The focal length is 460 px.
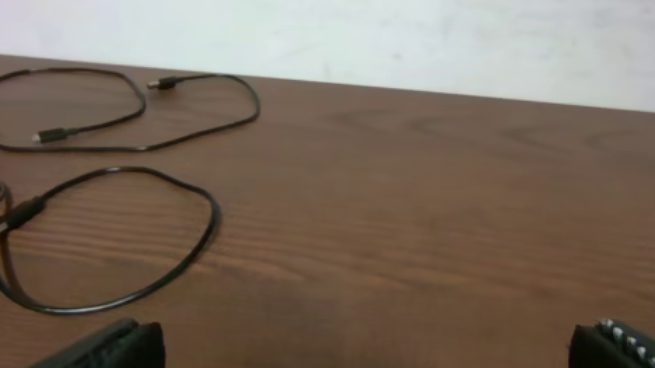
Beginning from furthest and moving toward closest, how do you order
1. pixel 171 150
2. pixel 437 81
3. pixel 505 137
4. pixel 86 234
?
1. pixel 437 81
2. pixel 505 137
3. pixel 171 150
4. pixel 86 234

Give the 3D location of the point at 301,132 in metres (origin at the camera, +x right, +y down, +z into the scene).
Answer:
(-0.026, -0.055, 0.490)

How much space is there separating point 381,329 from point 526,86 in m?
0.429

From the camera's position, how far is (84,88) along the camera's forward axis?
0.561 m

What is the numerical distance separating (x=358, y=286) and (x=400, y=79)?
1.159ft

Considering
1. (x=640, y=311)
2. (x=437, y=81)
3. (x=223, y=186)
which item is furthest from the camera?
(x=437, y=81)

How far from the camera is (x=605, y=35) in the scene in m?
0.528

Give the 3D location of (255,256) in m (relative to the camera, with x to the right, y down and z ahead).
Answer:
(-0.051, 0.053, 0.334)

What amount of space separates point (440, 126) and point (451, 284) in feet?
0.808

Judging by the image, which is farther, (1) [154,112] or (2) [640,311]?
(1) [154,112]

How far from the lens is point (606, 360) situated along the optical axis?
0.253ft

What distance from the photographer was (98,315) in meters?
0.290

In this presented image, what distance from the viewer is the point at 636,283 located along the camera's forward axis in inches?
12.47

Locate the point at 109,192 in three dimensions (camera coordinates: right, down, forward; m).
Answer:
(-0.178, 0.007, 0.393)

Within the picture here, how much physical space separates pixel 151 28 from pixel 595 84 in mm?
573

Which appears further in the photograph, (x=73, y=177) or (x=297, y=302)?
(x=73, y=177)

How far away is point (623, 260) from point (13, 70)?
698mm

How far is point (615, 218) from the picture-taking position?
38.0cm

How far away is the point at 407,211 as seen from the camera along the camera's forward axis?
1.250ft

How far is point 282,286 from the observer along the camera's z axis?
1.018 ft

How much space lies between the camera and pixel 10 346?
0.271m

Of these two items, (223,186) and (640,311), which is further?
(223,186)

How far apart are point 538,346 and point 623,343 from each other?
0.224 metres
